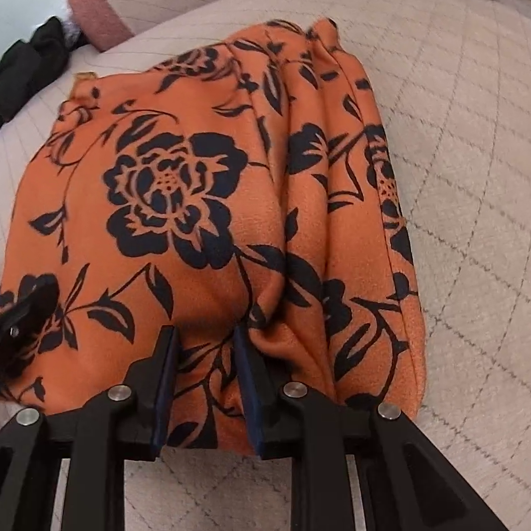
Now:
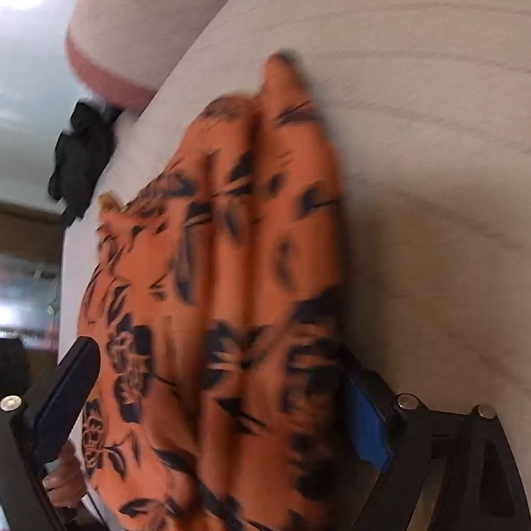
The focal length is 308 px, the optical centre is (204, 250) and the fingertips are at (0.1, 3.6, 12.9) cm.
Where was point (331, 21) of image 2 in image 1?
[358, 26]
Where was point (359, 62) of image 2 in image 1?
[372, 51]
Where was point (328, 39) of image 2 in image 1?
[354, 34]
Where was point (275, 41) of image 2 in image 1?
[303, 20]
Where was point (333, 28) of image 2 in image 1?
[359, 29]
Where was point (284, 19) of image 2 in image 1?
[312, 12]
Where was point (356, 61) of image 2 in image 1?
[370, 50]
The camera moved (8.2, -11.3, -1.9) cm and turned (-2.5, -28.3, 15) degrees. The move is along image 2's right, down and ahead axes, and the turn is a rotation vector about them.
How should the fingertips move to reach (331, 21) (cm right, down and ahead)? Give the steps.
Same point in image 1: (358, 26)
Lens distortion: too large to triangulate
Depth ~ 14.1 cm
Right of the camera ~ 7.9 cm
Down from the camera ~ -14.3 cm
From the fingertips = (right, down, depth) - fingertips = (7.9, -14.3, 14.1) - (0.1, 3.6, 12.9) = (7.8, -17.9, 1.2) cm
Between the fingers? no
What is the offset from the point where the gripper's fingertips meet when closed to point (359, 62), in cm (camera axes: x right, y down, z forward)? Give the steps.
Same point in image 1: (372, 51)
Lens distortion: too large to triangulate
Depth ~ 11.9 cm
Right of the camera ~ 7.8 cm
Down from the camera ~ -9.4 cm
From the fingertips = (right, down, depth) - fingertips = (7.8, -9.4, 11.9) - (0.1, 3.6, 12.9) = (7.7, -13.0, -1.0) cm
Between the fingers? no
